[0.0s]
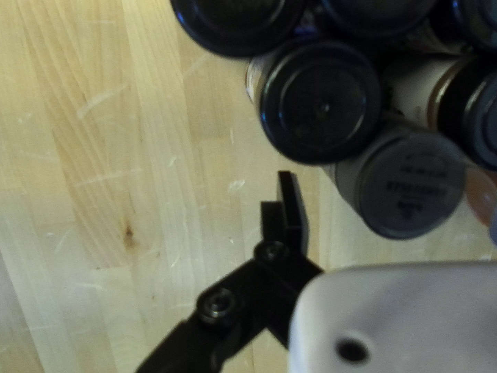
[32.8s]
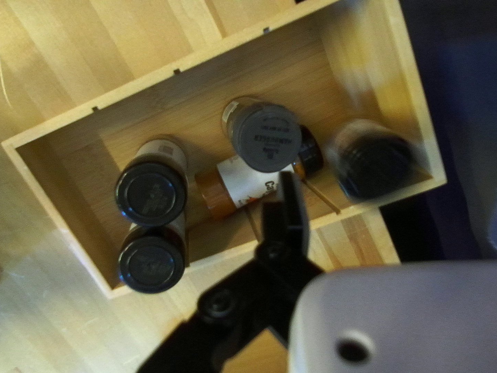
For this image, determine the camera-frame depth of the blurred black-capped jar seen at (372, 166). 25 cm
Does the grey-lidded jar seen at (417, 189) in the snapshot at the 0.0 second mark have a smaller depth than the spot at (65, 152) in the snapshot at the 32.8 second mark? yes
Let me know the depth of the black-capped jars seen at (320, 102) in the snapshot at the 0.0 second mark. 12 cm
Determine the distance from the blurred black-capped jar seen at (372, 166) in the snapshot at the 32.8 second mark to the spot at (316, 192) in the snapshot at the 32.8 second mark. 7 cm
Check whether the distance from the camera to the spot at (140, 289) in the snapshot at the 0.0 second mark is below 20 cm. no
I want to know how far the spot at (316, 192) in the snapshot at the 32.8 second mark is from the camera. 30 cm
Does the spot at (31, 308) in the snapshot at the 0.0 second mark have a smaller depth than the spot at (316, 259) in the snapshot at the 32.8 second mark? yes
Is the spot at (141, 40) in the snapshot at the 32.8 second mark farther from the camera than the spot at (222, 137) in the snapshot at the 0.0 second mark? yes
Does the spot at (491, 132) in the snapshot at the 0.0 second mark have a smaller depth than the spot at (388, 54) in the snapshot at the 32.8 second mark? yes
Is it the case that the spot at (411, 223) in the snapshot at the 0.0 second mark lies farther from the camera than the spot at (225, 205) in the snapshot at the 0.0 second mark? no
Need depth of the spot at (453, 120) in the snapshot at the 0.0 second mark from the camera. 14 cm
